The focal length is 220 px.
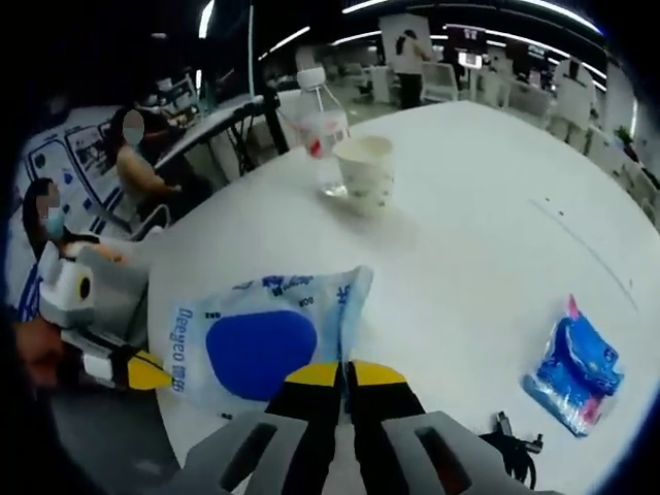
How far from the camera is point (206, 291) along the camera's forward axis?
9.41 inches

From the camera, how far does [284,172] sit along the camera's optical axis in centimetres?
38.6

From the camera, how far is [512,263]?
0.18m

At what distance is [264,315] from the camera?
157 mm

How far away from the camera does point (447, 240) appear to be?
21.8 centimetres

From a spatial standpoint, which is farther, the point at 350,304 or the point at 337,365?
the point at 350,304

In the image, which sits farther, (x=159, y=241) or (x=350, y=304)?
(x=159, y=241)

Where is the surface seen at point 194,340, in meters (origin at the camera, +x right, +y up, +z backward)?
(-0.148, -0.085, -0.175)

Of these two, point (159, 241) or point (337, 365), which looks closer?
point (337, 365)

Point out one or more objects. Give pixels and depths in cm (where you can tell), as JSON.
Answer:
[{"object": "pack", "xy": [258, 340], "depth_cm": 14.6}, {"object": "small blue packet", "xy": [578, 361]}, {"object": "bottle", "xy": [323, 129], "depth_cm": 22.1}]

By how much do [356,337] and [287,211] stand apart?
8.04 inches

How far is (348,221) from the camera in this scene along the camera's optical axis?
0.865 ft

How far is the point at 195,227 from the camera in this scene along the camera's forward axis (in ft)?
1.13

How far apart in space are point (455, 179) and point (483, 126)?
357mm

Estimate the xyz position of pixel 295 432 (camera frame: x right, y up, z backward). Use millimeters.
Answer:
(-13, -52, -48)

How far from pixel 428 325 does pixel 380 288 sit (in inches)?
2.23

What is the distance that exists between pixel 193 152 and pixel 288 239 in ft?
5.15

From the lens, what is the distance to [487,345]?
14.2 centimetres
